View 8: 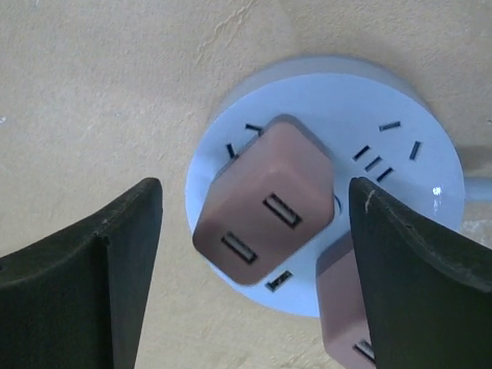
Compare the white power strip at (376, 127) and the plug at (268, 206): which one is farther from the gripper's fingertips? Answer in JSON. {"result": "white power strip"}
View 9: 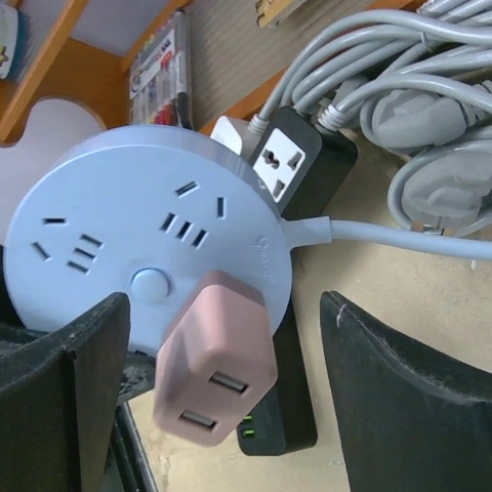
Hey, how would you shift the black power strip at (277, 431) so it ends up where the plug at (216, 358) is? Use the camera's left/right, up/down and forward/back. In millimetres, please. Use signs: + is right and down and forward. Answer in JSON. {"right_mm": -35, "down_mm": -85, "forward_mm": -161}
